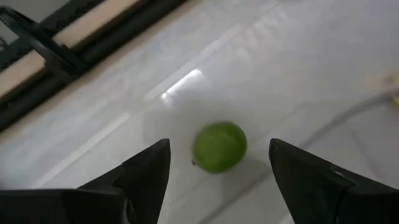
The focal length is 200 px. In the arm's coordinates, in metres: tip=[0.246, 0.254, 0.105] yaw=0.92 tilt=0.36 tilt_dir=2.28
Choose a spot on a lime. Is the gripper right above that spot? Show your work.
Lime: pixel (219, 148)
Going straight down, the gripper lands at: (206, 135)
Gap right in the picture ≈ 0.011 m
Gap up in the picture ≈ -0.011 m
Picture right, in the arm's axes = (cos(yaw), sin(yaw)) = (cos(0.92), sin(0.92)) = (0.606, 0.796)
Picture up, in the arm's axes = (-sin(yaw), cos(yaw)) = (-0.796, 0.606)
Move = gap right × picture right + gap up × picture up = 0.011 × (0.606, 0.796) + (-0.011) × (-0.796, 0.606) = (0.015, 0.002) m
New position = tip + move = (0.246, 0.254) + (0.015, 0.002) = (0.261, 0.256) m
Length of the move = √(0.015² + 0.002²) = 0.015 m
Lined up (within 0.02 m)? 0.015 < 0.02, so yes
